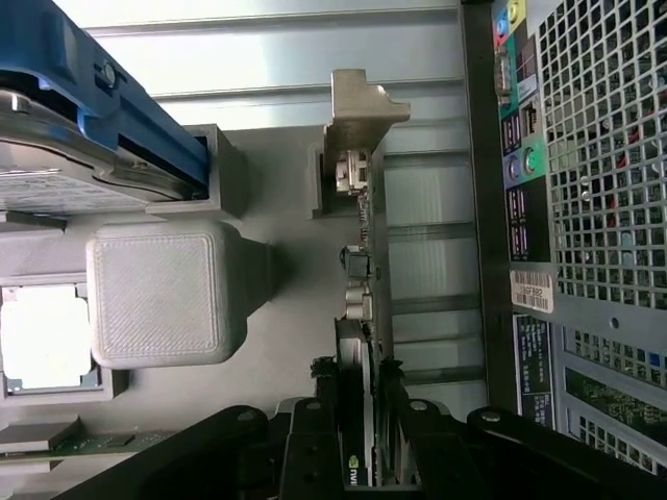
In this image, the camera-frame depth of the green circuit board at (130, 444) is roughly 20.1 cm.
